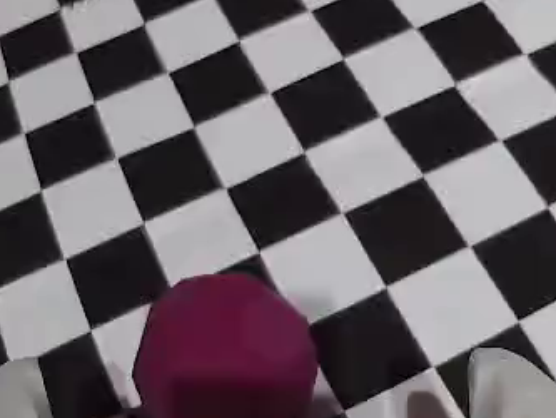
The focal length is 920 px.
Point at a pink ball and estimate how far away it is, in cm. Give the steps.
Position in the image: (224, 368)
Opposite edges: (143, 340), (311, 389)
Size in the image = √((311 − 143)² + (389 − 340)²) = 175 px
Actual size ≈ 3.1 cm
Depth = focal length × actual size ÷ size in the image = 920 × 3.1 ÷ 175 = 16.3 cm
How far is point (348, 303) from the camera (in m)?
0.191
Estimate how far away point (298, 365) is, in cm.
15.9
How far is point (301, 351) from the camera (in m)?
0.160
